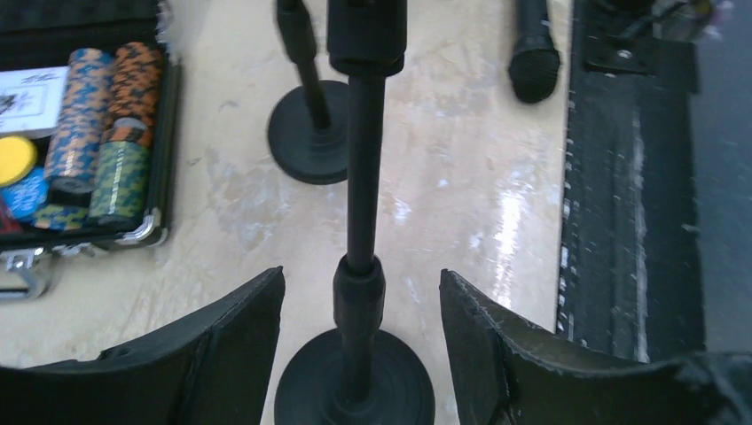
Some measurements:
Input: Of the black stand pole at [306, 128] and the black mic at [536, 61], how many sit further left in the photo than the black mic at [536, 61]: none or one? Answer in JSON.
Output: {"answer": "one"}
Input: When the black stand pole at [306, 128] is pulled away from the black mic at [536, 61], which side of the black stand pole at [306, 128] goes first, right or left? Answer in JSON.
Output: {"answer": "left"}
